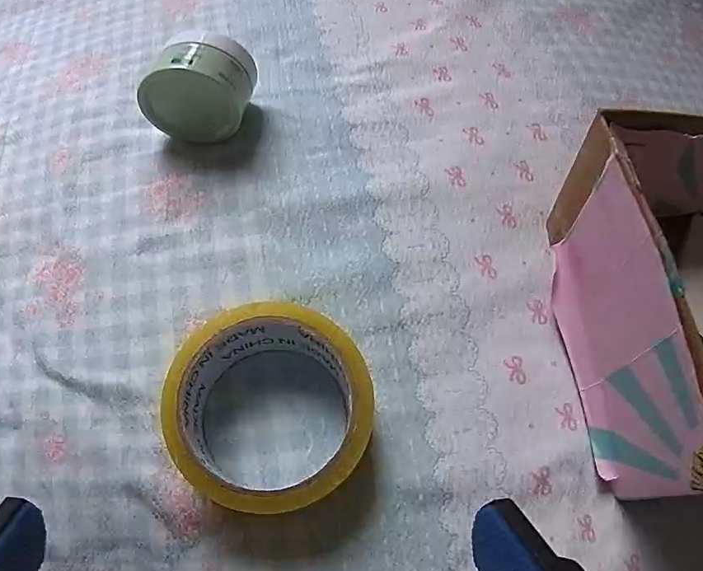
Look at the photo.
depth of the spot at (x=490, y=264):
11.2 in.
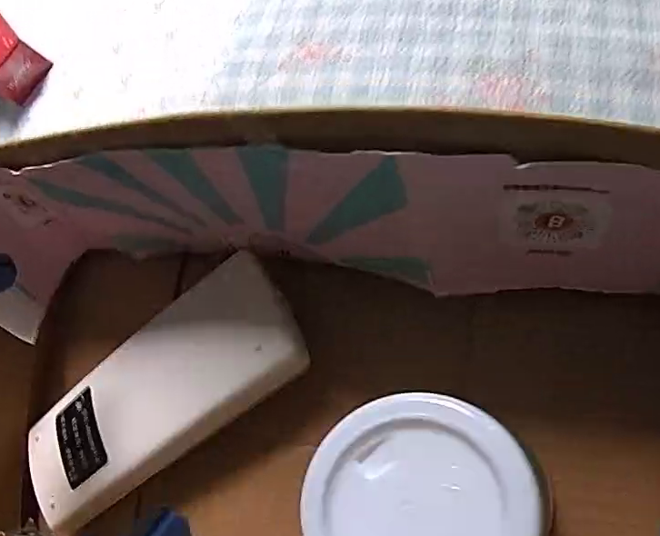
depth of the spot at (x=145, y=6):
13.4 in.
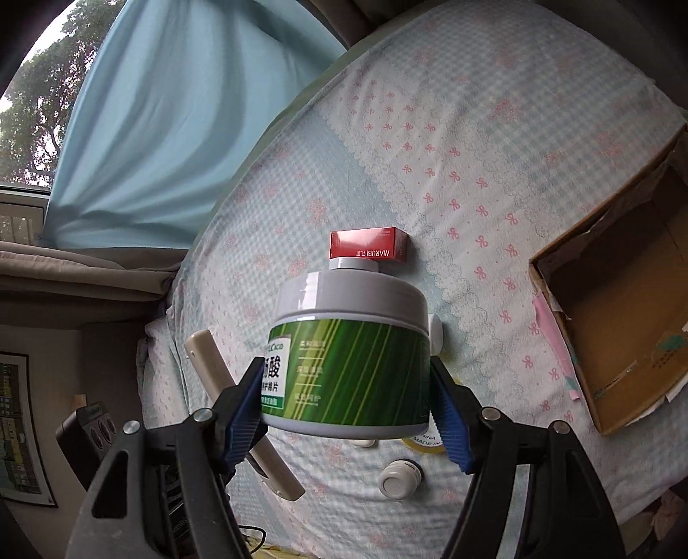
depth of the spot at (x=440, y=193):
12.4 in.
